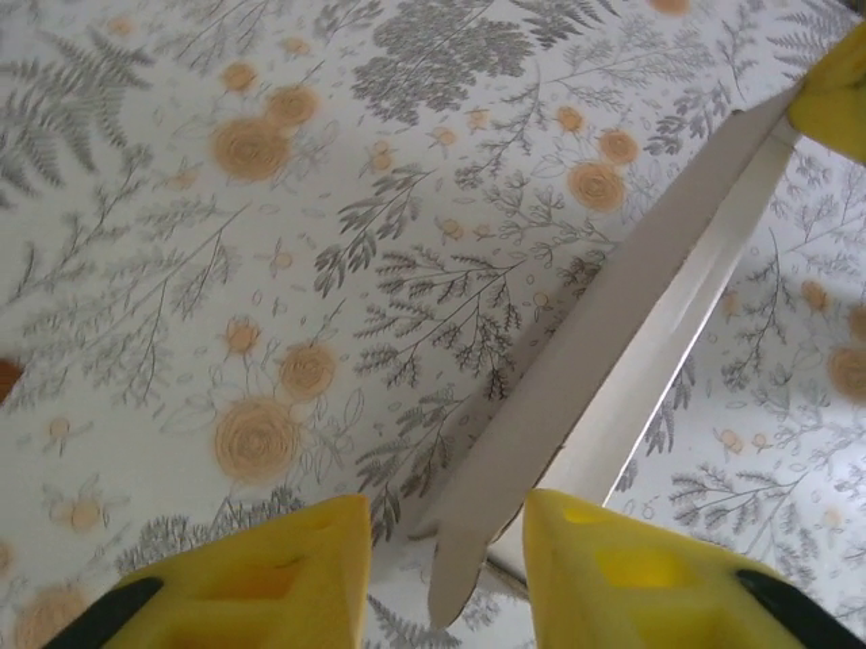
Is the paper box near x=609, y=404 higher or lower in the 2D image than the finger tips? higher
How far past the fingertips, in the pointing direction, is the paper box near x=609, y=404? 0.050 m
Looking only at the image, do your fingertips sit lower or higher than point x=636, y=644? higher
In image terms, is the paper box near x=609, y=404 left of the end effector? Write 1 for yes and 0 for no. 0
